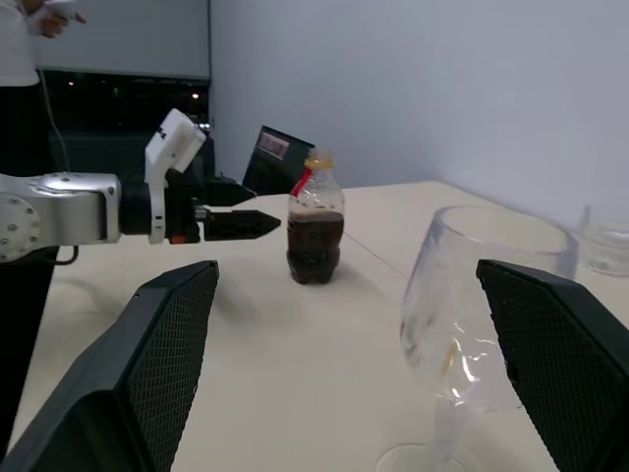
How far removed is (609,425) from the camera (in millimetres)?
61

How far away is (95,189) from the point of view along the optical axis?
318mm

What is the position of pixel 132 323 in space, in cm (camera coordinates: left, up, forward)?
(3.1, -1.5, 6.6)

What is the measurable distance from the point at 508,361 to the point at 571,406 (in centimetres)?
2.1

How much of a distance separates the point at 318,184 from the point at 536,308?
1.109 ft

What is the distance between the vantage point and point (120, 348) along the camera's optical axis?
0.201ft

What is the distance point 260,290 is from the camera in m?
0.43

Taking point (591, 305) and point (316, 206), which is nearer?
point (591, 305)

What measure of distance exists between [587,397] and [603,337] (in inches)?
0.41

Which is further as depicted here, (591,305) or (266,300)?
(266,300)

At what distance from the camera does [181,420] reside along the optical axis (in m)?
0.07

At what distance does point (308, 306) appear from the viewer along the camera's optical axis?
41.0 centimetres

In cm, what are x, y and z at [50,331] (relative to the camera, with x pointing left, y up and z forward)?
(22.8, -8.3, 33.4)

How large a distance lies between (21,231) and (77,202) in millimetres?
45

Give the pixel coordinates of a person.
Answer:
(20, 40)

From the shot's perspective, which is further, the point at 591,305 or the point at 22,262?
the point at 22,262

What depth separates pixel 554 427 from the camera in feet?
0.24

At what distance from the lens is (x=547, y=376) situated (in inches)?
2.91
